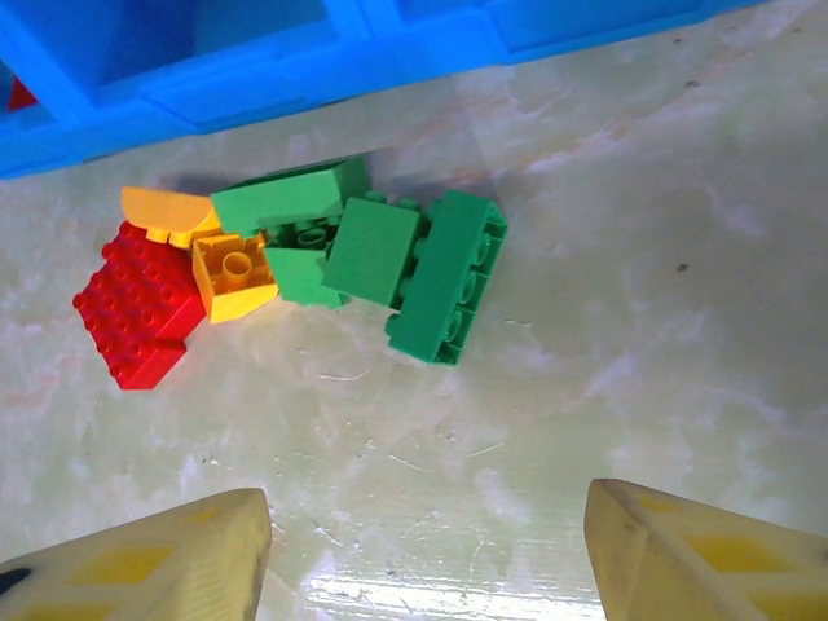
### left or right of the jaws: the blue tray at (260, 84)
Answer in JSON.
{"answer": "left"}

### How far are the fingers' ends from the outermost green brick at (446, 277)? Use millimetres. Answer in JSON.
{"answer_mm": 105}

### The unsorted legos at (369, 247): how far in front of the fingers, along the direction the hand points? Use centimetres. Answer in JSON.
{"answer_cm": 12.1}

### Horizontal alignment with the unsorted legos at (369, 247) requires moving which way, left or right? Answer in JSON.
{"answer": "left"}

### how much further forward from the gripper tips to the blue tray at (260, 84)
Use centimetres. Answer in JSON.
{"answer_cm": 16.4}

